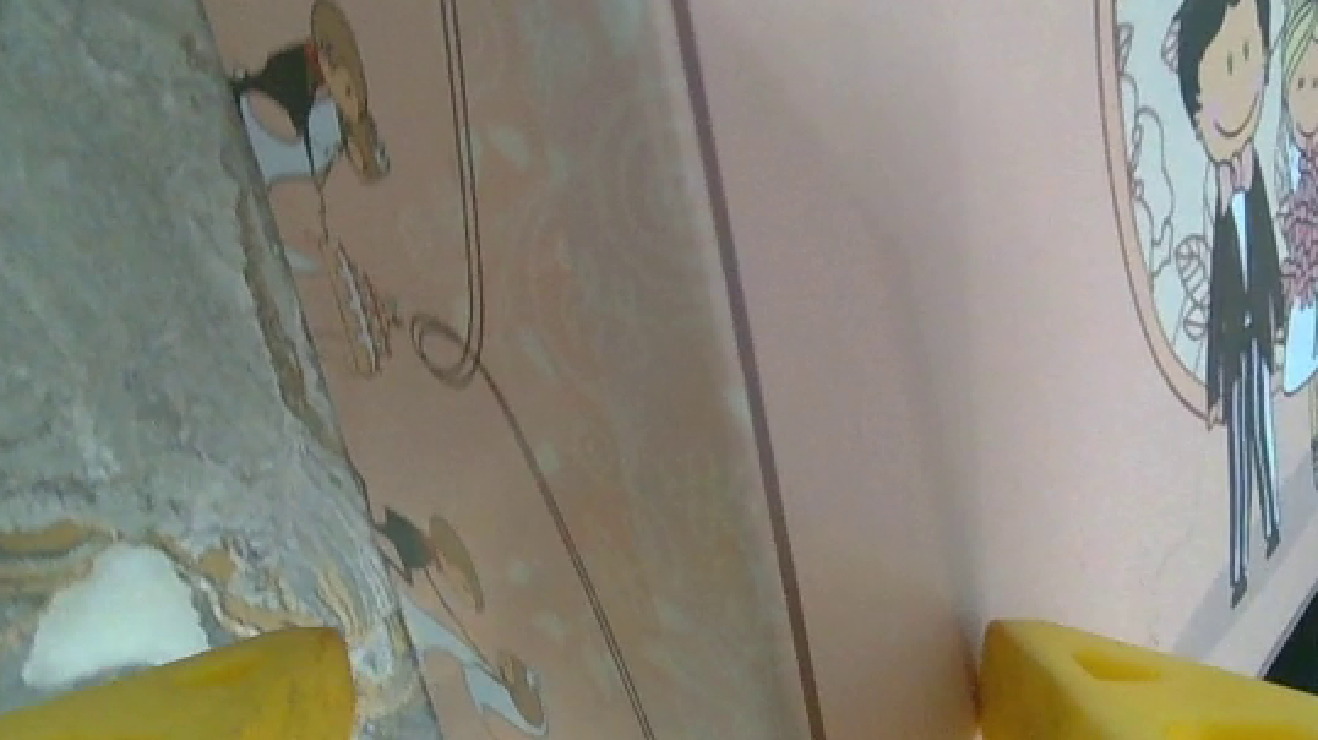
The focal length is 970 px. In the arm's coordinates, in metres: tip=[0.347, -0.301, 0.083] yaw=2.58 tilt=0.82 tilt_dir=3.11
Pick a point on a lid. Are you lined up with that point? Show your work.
Lid: pixel (902, 94)
Where the gripper would land if lowered straight down: (657, 676)
Error right in the picture ≈ 0.006 m
Error up in the picture ≈ 0.054 m
Picture right, in the arm's axes = (cos(yaw), sin(yaw)) = (cos(2.58), sin(2.58)) = (-0.846, 0.533)
Picture up, in the arm's axes = (-sin(yaw), cos(yaw)) = (-0.533, -0.846)
Move = error right · picture right + error up · picture up = 0.006 · (-0.846, 0.533) + 0.054 · (-0.533, -0.846) = (-0.034, -0.042) m
Target = tip + move = (0.347, -0.301) + (-0.034, -0.042) = (0.313, -0.343) m
Length of the move = √((-0.034)² + (-0.042)²) = 0.054 m
Lined up (within 0.02 m)? 0.054 ≥ 0.02, so no
